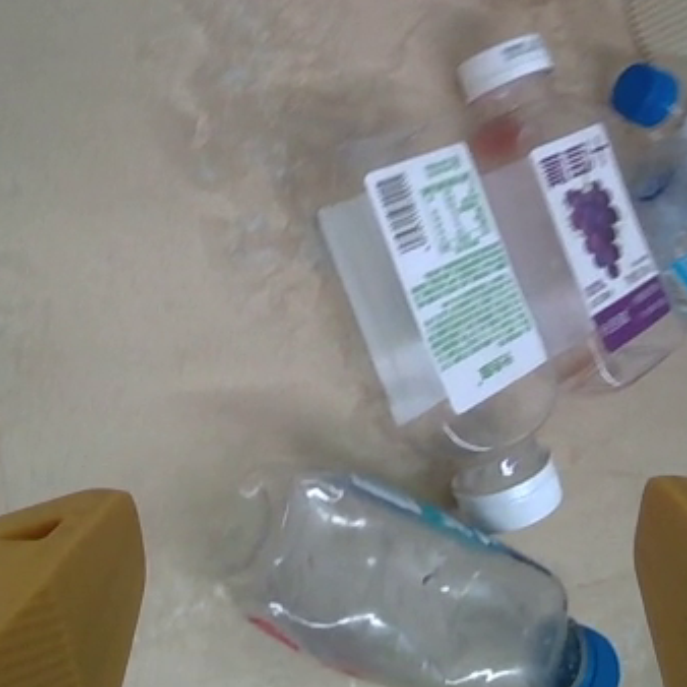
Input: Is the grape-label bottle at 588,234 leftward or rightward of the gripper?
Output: Right for the grape-label bottle at 588,234.
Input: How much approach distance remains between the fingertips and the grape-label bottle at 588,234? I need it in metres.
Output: Approx. 0.239 metres.
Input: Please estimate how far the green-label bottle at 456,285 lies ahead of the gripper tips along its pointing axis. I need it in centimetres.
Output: Estimated 18.8 centimetres.
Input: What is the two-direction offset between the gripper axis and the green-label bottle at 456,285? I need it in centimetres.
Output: You'd move 2.8 centimetres to the right and 7.7 centimetres down.
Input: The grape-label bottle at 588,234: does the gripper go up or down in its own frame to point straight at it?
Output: In the gripper's own frame, pointing straight at the grape-label bottle at 588,234 requires the gripper to move down.
